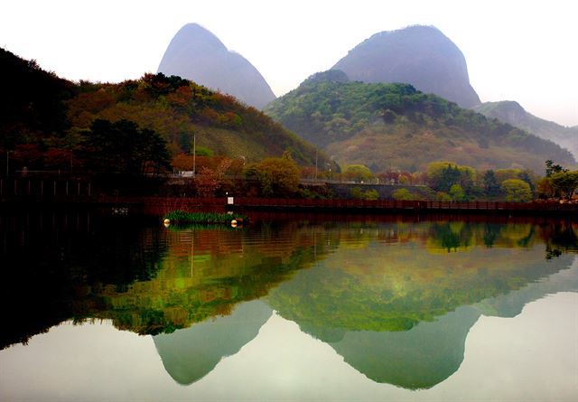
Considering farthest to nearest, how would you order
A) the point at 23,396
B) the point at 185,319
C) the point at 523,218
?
the point at 523,218 > the point at 185,319 > the point at 23,396

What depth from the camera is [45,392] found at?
32.2 feet

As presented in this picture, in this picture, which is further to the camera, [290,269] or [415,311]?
[290,269]

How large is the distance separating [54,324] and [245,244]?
18924 millimetres

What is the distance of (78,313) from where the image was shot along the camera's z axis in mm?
14867

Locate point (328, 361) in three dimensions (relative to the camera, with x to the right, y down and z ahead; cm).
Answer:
(87, 357, 1203)

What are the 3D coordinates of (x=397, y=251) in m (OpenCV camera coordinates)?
(6.25, 2.91, 31.11)

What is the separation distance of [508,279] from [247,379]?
15.3m

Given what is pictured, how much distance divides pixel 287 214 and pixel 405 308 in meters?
61.4

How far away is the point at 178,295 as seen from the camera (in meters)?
17.0

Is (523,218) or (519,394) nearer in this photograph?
(519,394)

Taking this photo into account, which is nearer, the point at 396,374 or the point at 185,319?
the point at 396,374

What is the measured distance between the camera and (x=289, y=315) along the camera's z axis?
15.8 metres

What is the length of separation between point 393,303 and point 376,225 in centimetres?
3865

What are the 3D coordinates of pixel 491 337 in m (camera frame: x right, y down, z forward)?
(5.31, 3.57, 14.19)

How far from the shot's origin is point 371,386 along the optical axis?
10781mm

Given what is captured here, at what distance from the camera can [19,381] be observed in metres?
10.2

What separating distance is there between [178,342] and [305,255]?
53.0ft

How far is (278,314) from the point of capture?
15.9 m

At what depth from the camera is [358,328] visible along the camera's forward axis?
14.5 metres

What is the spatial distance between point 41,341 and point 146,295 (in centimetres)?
459

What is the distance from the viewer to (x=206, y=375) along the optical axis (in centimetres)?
1114

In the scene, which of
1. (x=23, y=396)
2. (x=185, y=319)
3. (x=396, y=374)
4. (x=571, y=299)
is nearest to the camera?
(x=23, y=396)
